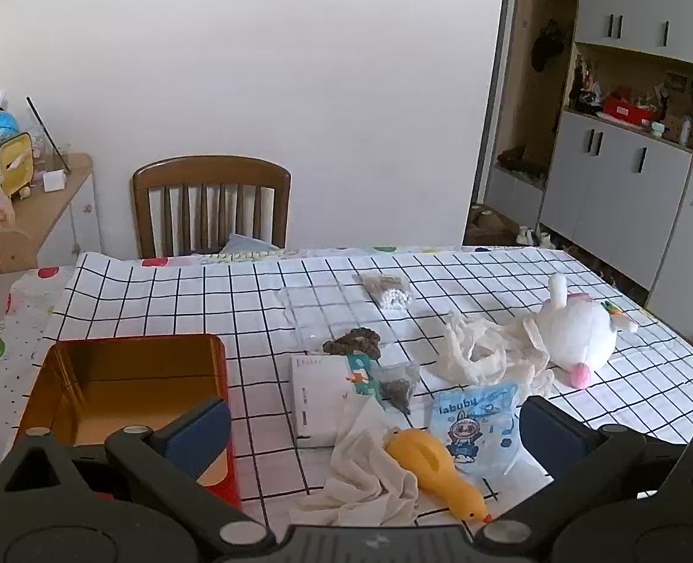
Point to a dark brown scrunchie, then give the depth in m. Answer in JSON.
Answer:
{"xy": [351, 342], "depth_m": 0.505}

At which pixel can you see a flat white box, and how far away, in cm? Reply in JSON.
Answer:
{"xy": [315, 397], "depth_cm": 40.7}

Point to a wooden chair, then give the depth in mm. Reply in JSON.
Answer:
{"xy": [211, 206], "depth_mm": 1252}

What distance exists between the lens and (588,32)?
209.9cm

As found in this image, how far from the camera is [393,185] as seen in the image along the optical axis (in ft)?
4.833

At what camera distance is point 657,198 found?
1894 mm

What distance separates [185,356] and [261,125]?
3.201ft

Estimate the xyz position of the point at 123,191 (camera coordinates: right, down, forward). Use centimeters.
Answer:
(-65.2, -26.4, 118.0)

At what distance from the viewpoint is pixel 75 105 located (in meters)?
1.014

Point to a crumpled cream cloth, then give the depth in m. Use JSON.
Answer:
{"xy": [362, 482], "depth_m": 0.334}

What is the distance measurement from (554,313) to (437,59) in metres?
1.105

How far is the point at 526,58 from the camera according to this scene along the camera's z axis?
286.9 cm

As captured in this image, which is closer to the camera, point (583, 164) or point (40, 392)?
point (40, 392)

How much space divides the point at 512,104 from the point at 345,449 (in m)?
3.286

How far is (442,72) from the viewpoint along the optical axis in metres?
1.330

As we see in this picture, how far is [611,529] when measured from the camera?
0.049 m

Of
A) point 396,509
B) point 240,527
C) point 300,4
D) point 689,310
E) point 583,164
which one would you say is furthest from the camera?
point 583,164

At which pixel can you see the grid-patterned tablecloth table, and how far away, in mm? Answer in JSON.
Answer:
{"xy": [200, 307], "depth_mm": 565}

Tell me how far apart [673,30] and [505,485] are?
2432mm

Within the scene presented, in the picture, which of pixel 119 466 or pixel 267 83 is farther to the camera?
pixel 267 83

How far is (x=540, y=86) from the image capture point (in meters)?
2.855

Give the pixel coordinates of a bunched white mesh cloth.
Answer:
(479, 352)

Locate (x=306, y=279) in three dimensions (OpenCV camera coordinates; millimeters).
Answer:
(-59, -3, 655)
